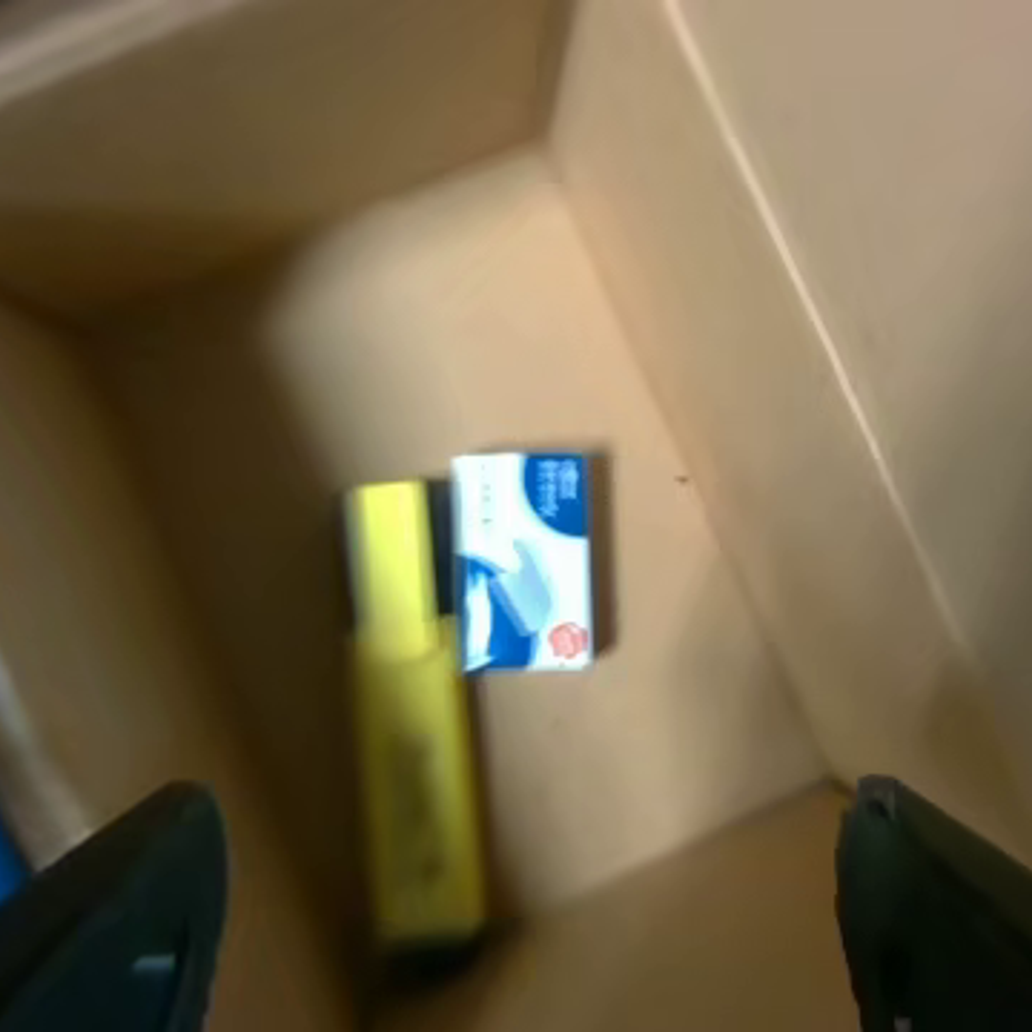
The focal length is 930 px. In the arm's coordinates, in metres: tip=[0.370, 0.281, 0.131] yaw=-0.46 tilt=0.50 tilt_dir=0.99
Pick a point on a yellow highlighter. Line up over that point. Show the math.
Yellow highlighter: at (405, 640)
Where the gripper would land: (492, 686)
Gap right in the image: about -0.021 m
Gap up in the image: about 0.013 m
Image right, in the arm's axes = (cos(yaw), sin(yaw)) = (cos(-0.46), sin(-0.46)) = (0.896, -0.444)
Image up, in the arm's axes = (-sin(yaw), cos(yaw)) = (0.444, 0.896)
Move = gap right * image right + gap up * image up = -0.021 * (0.896, -0.444) + 0.013 * (0.444, 0.896) = (-0.013, 0.021) m
New position = tip + move = (0.370, 0.281) + (-0.013, 0.021) = (0.357, 0.302) m
Length of the move = sqrt((-0.013)^2 + 0.021^2) = 0.025 m
Lined up already (within 0.02 m)? 0.025 >= 0.02, so no
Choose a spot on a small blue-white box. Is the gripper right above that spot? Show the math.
Small blue-white box: at (520, 488)
Where the gripper would land: (492, 686)
Gap right in the image: about 0.006 m
Gap up in the image: about 0.050 m
Image right, in the arm's axes = (cos(yaw), sin(yaw)) = (cos(-0.46), sin(-0.46)) = (0.896, -0.444)
Image up, in the arm's axes = (-sin(yaw), cos(yaw)) = (0.444, 0.896)
Move = gap right * image right + gap up * image up = 0.006 * (0.896, -0.444) + 0.050 * (0.444, 0.896) = (0.028, 0.042) m
New position = tip + move = (0.370, 0.281) + (0.028, 0.042) = (0.398, 0.323) m
Length of the move = sqrt(0.028^2 + 0.042^2) = 0.050 m
Lined up (within 0.02 m)? 0.050 >= 0.02, so no
